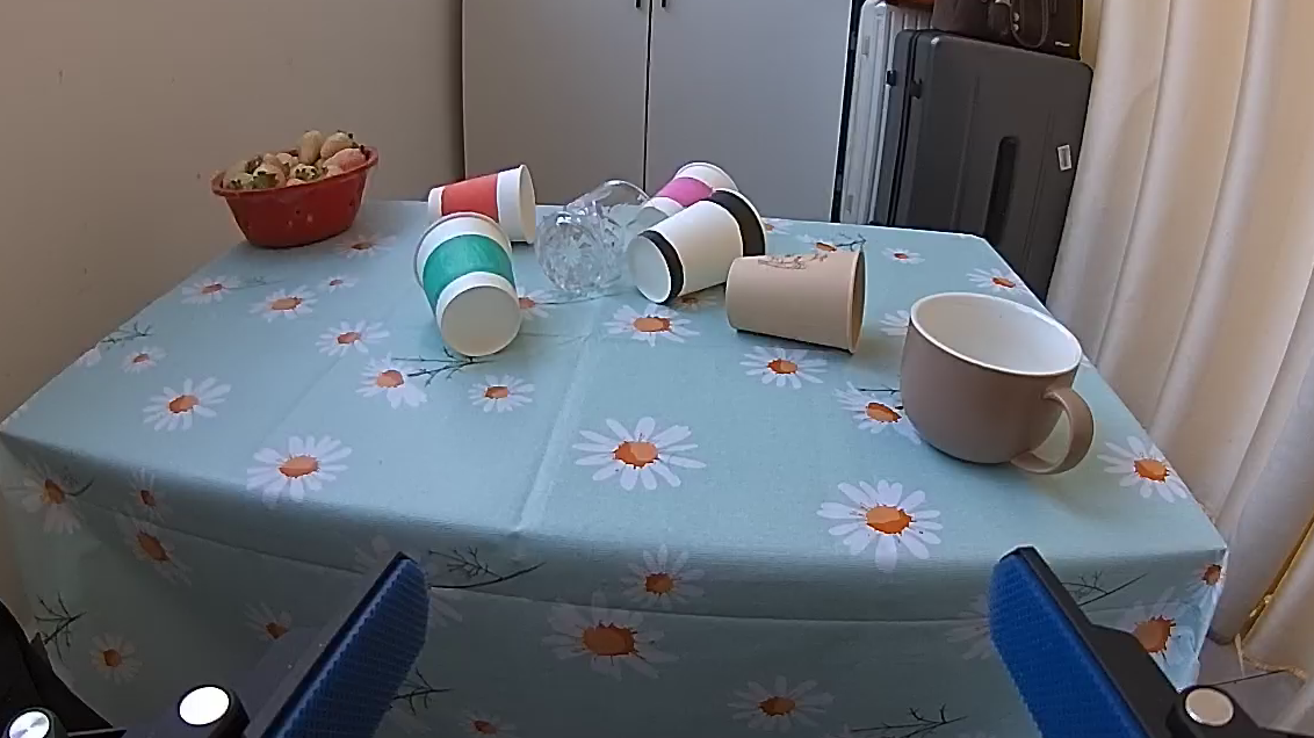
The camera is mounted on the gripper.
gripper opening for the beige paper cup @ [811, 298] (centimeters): 6
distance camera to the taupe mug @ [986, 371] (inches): 13
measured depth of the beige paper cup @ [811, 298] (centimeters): 46
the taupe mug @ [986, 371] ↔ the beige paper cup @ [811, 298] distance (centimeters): 15
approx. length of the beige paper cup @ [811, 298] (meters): 0.09
